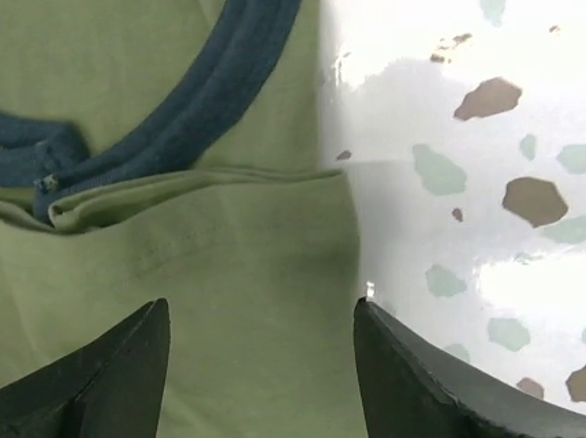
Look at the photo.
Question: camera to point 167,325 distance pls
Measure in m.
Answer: about 0.143 m

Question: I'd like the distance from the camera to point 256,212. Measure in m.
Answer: about 0.188 m

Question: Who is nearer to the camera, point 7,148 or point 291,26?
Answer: point 291,26

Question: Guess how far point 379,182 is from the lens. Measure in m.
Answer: about 0.196 m

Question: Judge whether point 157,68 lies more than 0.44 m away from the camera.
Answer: nope

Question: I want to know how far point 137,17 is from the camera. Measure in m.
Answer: about 0.196 m

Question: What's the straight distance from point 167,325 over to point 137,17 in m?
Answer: about 0.117 m

